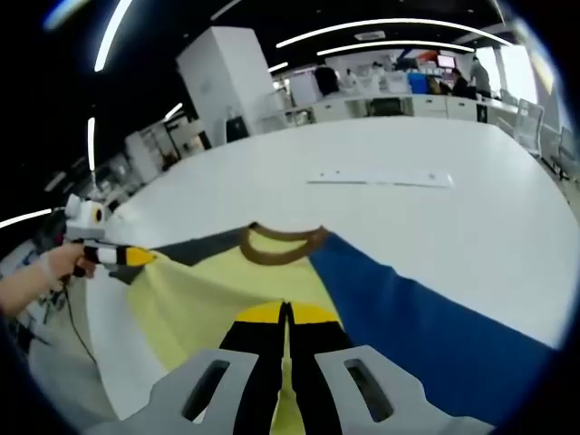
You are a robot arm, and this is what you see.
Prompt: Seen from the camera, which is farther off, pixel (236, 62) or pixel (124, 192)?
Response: pixel (124, 192)

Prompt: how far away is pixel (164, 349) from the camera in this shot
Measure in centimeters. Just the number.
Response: 16.6

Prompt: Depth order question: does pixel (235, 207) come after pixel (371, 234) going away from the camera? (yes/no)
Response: yes

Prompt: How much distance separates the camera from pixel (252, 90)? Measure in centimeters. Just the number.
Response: 245.0

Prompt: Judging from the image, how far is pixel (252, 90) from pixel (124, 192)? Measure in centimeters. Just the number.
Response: 479.0

